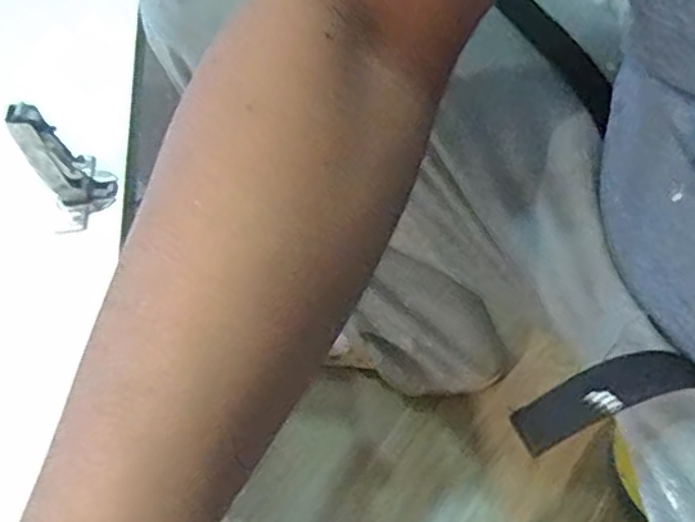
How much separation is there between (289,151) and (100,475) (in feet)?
0.37

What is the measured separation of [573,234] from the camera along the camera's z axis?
37.4 centimetres

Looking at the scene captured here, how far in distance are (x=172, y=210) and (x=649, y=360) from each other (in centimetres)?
22.1

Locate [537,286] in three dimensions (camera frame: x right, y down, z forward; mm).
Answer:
(103, 13, 385)

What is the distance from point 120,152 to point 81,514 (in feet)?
3.56

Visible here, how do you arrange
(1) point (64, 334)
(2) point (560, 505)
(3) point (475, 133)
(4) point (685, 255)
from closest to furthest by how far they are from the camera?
(4) point (685, 255) < (3) point (475, 133) < (2) point (560, 505) < (1) point (64, 334)

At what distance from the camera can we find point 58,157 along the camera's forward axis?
0.45m

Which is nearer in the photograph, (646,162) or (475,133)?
(646,162)

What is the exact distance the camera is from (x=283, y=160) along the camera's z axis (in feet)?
0.79

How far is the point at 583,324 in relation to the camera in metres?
0.37

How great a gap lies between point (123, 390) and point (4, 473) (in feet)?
2.53

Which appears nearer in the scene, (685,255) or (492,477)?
(685,255)

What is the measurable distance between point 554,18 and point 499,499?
465mm

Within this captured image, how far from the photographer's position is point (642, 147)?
31.8cm

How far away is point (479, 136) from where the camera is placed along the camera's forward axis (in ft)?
1.24

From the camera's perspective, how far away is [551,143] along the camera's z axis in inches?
15.21

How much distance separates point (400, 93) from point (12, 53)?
0.74m

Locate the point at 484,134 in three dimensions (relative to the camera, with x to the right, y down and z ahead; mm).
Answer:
(73, -67, 380)

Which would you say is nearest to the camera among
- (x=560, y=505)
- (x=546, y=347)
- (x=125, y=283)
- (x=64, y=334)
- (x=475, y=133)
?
(x=125, y=283)

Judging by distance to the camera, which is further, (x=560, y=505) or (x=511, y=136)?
(x=560, y=505)

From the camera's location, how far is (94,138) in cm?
115.1

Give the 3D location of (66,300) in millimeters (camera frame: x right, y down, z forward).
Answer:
(-321, 44, 864)

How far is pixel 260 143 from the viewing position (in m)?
0.24
